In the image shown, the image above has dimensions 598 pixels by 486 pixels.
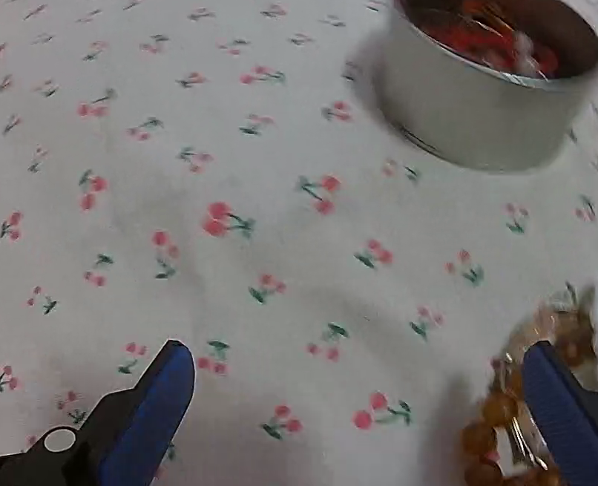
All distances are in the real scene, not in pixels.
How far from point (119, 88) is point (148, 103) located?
0.065 feet

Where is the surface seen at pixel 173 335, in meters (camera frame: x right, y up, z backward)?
(-0.045, -0.033, -0.155)

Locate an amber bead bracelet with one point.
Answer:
[513,472]

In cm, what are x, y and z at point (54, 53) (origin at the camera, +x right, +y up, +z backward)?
(-13.6, 10.0, -20.8)

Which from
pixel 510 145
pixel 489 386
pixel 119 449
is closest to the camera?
pixel 119 449

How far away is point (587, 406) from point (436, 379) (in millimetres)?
69

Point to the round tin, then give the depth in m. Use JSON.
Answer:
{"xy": [488, 96], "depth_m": 0.147}

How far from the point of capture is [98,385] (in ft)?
0.49

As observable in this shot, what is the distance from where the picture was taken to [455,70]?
0.14 m

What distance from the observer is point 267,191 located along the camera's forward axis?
17.2cm

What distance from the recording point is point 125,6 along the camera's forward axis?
8.79 inches

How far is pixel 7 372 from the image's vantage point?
150 millimetres

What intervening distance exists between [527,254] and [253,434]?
11.8 cm

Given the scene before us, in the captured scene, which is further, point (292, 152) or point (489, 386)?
point (292, 152)

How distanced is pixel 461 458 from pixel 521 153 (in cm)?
11.9

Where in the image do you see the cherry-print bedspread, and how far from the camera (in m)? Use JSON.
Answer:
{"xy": [223, 154], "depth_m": 0.180}

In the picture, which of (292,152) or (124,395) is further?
(292,152)

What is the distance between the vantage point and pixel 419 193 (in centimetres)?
17.0

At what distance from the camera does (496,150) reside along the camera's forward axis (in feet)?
0.55

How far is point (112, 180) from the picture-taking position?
0.18m
